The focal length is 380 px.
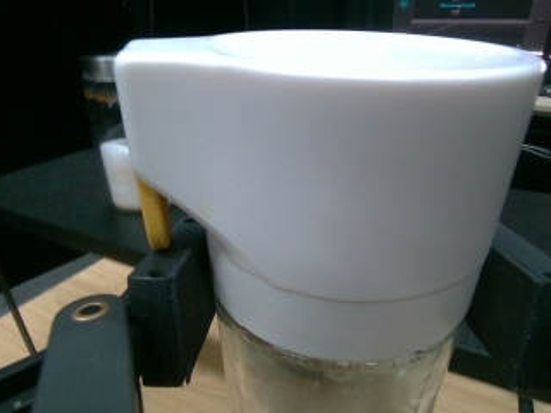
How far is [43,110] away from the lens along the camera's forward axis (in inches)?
44.99

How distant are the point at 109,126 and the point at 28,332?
268mm

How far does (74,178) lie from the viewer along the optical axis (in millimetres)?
354

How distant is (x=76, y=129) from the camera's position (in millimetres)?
1235

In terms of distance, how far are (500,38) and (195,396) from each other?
2.055 m

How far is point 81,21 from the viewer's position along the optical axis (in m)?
1.195

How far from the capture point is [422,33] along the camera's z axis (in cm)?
186.7

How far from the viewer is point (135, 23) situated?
1259 mm

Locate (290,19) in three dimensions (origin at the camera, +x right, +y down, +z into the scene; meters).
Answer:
(0.069, -0.847, 1.689)

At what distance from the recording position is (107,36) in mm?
1274

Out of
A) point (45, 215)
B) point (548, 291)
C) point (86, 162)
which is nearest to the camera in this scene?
point (548, 291)

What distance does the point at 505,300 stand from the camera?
0.071m

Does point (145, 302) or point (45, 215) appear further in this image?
point (45, 215)

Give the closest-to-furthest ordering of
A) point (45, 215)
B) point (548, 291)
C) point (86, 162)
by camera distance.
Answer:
point (548, 291) < point (45, 215) < point (86, 162)

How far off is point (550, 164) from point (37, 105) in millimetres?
1305

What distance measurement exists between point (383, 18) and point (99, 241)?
7.706 feet

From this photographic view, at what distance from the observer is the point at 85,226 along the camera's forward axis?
0.264 meters

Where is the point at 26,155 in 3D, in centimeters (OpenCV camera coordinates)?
(-70.5, -14.5, 111.2)

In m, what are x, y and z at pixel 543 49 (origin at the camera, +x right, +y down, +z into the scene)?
(1.260, -0.743, 1.661)

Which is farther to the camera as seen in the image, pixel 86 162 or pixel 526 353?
pixel 86 162

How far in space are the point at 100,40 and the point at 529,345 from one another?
145.3cm

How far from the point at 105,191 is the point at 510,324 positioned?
0.314 metres

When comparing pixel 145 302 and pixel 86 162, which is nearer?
pixel 145 302
